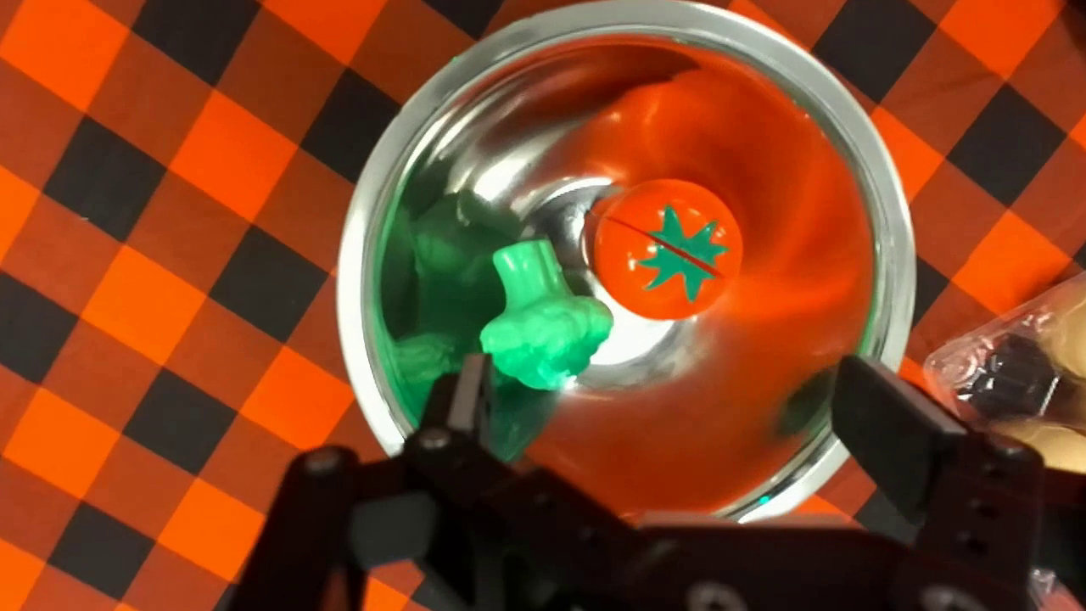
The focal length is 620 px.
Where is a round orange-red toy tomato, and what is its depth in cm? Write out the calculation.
Position in the image: (633, 267)
Edges: (599, 282), (732, 215)
Size in pixels = √((732 − 599)² + (282 − 215)²) = 149 px
Real size ≈ 5.7 cm
Distance from the camera = focal length × real size ÷ size in pixels = 620 × 5.7 ÷ 149 = 23.7 cm
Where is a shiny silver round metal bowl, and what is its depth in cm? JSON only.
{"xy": [895, 254], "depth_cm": 20.1}
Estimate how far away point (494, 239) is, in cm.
26.5
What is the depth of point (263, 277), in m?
0.286
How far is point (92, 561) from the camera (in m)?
0.313
